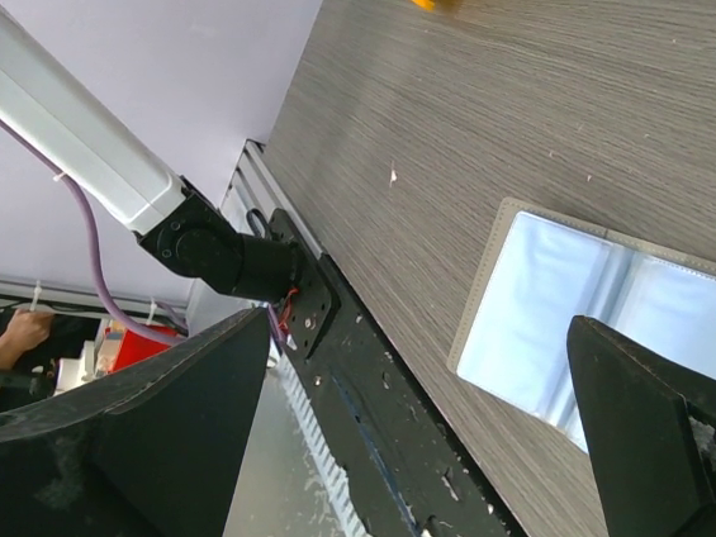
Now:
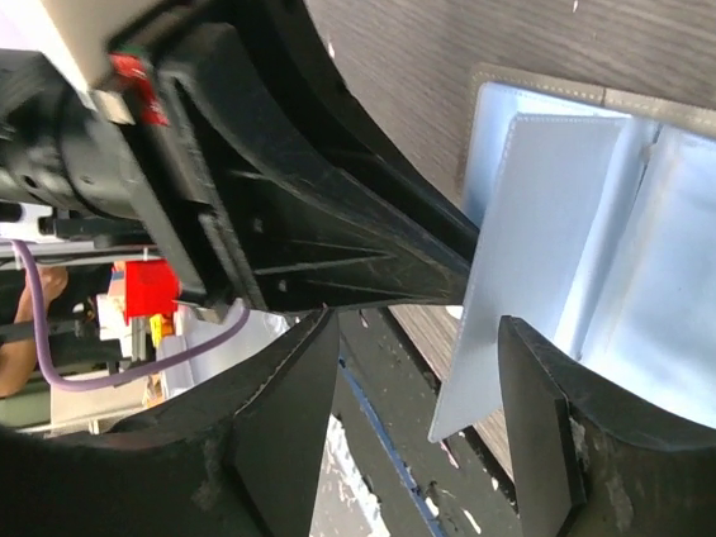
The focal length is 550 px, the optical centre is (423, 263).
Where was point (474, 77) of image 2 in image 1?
[511, 207]
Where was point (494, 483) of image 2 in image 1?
[490, 508]
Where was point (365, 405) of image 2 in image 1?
[374, 455]
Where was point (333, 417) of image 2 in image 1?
[339, 466]
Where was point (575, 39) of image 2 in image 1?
[587, 197]
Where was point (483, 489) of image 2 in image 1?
[479, 515]
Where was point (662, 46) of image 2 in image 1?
[640, 209]
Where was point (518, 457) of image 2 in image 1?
on the gripper
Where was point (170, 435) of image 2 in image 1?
on the gripper
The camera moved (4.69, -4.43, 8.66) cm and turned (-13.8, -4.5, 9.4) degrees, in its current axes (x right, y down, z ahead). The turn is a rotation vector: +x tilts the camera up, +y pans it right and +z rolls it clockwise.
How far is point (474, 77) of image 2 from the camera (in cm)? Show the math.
Same point in image 1: (511, 207)
Lens distortion: small
Without the rotation = (511, 207) rotated by (13.8, 4.5, -9.4) degrees = (540, 47)
Shift in x = 540 - 474 = 66 px
Pixels from centre = 540 - 423 = 117 px
Depth = (focal length * move right - pixels from centre * move ahead) / shift = (550 * 4.69 - 117 * 8.66) / 66 = (2579.5 - 1013.22) / 66 = 1566.28 / 66 = 23.7 cm
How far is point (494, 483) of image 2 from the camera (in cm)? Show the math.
Same point in image 1: (490, 508)
Lens distortion: small
Without the rotation = (490, 508) rotated by (13.8, 4.5, -9.4) degrees = (555, 348)
Shift in y = 348 - 483 = -135 px
Pixels from centre = 348 - 263 = 85 px
Depth = (focal length * move down - pixels from centre * move ahead) / shift = (550 * (-4.43) - 85 * 8.66) / (-135) = (-2436.5 - 736.1) / (-135) = -3172.6 / (-135) = 23.5 cm
